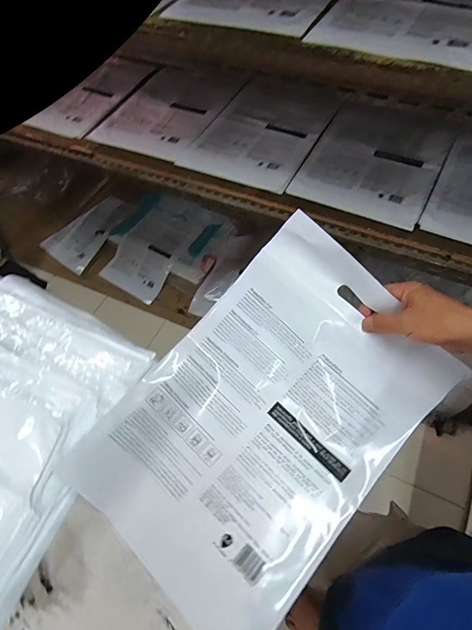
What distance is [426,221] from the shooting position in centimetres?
83.5

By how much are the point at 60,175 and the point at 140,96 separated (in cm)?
92.9

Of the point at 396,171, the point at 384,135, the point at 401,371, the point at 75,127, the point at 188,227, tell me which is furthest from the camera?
the point at 188,227

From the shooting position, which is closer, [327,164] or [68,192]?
[327,164]

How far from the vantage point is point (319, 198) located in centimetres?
90.2

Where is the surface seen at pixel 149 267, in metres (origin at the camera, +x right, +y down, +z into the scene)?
(-0.392, -0.216, 1.695)

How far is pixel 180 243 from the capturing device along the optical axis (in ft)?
5.611

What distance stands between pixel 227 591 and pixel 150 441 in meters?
0.181

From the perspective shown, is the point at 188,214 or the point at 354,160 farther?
the point at 188,214

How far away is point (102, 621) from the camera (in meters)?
0.385

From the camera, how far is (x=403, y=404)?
0.466m

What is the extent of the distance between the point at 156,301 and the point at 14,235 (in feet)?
2.865

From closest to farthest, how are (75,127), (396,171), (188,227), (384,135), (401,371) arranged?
(401,371) < (396,171) < (384,135) < (75,127) < (188,227)

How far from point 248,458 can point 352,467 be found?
0.129 meters

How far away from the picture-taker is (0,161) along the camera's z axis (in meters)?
1.742

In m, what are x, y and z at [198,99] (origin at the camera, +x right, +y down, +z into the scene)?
(-0.120, -0.685, 1.186)

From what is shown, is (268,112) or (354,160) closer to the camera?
(354,160)

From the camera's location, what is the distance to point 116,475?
1.457ft

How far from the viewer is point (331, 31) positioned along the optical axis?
677mm

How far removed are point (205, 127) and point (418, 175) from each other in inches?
24.48

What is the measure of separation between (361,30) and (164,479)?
0.805m

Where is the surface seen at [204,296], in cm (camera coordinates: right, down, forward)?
(-13.7, -7.8, 160.6)

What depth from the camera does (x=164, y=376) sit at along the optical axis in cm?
48.1
